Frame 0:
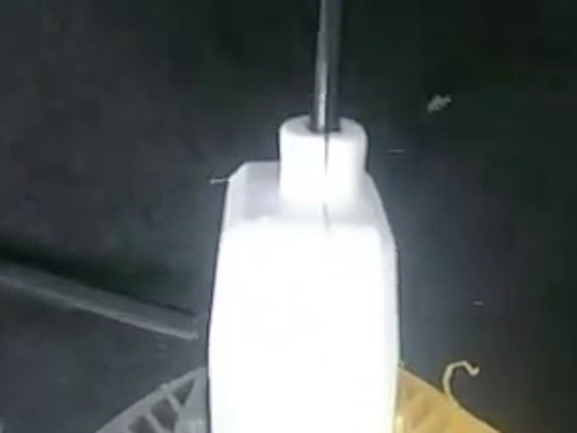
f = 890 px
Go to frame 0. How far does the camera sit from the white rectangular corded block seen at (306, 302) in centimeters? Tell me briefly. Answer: Somewhere near 11 cm.
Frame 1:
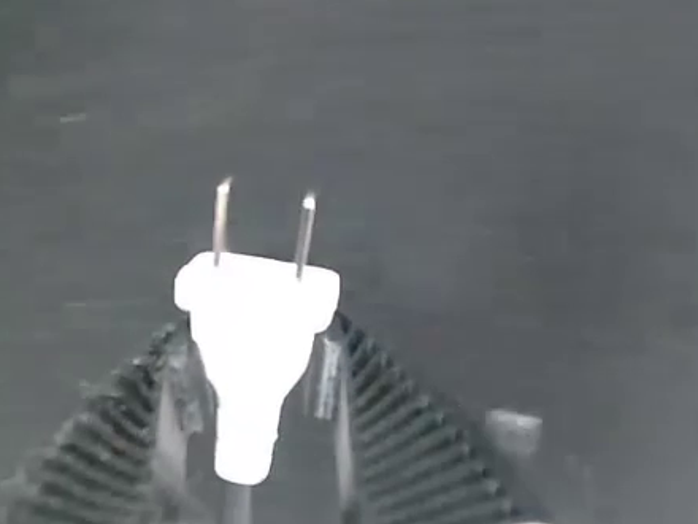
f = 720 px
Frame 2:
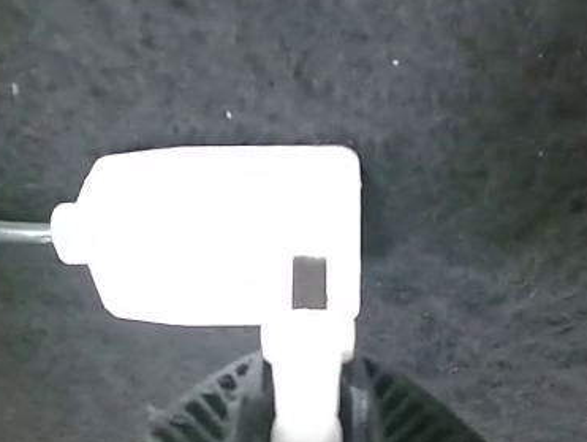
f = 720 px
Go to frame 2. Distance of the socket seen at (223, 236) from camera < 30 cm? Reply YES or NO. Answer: YES
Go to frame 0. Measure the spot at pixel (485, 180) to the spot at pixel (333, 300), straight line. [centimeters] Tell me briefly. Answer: Approximately 6 cm.
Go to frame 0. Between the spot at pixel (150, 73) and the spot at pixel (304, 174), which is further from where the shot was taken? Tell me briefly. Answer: The spot at pixel (150, 73) is the more distant one.
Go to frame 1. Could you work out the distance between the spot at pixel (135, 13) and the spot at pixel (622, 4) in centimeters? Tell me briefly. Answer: Roughly 11 cm.
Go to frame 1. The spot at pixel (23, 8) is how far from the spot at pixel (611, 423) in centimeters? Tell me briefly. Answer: It's about 18 cm.
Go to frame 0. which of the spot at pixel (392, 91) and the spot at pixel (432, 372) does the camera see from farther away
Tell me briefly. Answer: The farther one is the spot at pixel (432, 372).
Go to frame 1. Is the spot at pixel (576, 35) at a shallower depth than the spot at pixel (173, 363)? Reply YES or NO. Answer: NO
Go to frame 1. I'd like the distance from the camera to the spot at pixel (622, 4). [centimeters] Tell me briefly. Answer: That's 16 cm.
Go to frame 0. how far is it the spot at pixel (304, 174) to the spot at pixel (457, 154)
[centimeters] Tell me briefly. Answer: About 5 cm, straight-line.
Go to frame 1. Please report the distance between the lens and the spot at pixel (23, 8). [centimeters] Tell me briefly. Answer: Around 13 cm.
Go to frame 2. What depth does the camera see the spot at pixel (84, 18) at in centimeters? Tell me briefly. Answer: Estimated at 12 cm.
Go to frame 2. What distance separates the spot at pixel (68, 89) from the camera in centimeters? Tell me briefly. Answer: It's 13 cm away.
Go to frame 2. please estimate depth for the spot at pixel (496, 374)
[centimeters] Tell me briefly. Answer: About 17 cm from the camera.
